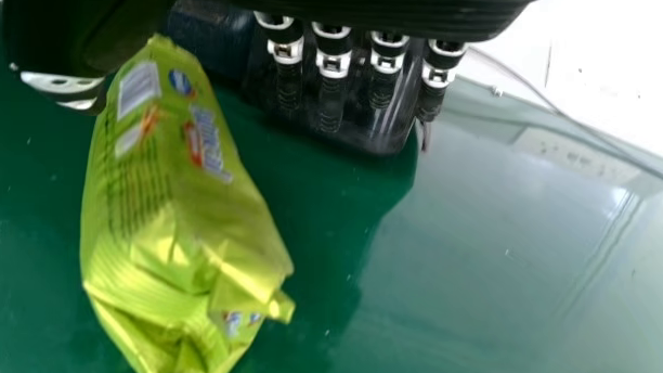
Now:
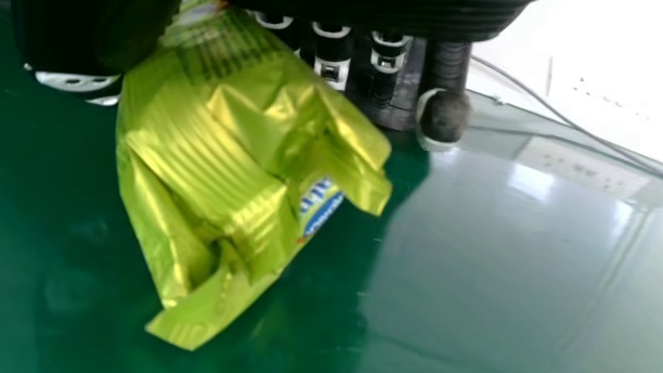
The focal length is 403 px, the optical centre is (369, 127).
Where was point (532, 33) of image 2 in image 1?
[532, 23]
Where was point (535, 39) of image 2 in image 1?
[536, 30]
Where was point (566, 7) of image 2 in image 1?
out of view
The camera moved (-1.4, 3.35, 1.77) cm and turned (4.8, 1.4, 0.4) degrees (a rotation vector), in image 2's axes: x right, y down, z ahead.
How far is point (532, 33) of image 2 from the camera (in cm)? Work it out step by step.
Match in image 1: (532, 23)
Lens distortion: too large to triangulate
Estimated depth ≈ 58.6 cm
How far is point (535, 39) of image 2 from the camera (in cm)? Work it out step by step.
Match in image 1: (536, 30)
Lens distortion: too large to triangulate
Estimated depth ≈ 58.7 cm
